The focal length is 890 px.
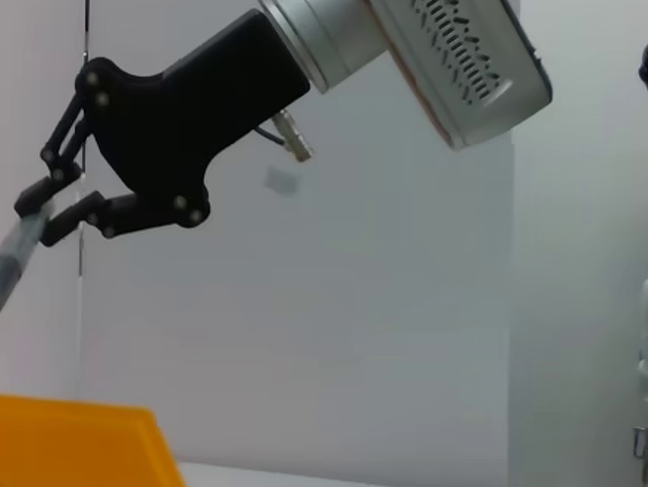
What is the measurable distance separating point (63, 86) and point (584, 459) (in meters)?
2.024

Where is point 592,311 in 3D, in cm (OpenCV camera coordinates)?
(70.5, 17.7, 243.4)

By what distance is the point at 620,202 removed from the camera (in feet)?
7.894

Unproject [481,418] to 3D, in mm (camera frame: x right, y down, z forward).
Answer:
(132, 148, 774)

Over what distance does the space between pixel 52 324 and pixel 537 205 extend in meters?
1.847

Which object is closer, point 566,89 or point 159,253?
point 159,253

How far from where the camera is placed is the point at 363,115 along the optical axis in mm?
786

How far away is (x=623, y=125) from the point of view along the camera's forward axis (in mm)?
2395

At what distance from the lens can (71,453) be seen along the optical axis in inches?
19.27

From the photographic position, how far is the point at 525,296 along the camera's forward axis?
2.464 m

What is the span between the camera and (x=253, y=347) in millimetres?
808

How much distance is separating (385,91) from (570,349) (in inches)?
71.58

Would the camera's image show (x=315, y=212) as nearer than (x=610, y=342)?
Yes

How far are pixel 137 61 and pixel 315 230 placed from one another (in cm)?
23.2

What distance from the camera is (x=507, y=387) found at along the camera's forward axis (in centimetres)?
76.9

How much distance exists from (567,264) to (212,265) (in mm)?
1789

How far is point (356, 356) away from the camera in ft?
2.597

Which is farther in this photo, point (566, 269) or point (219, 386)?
point (566, 269)

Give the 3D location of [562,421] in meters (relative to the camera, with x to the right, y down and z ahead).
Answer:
(0.630, 0.473, 2.461)

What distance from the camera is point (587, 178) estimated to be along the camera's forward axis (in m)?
2.419

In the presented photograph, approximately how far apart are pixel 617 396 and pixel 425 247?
1.829 metres
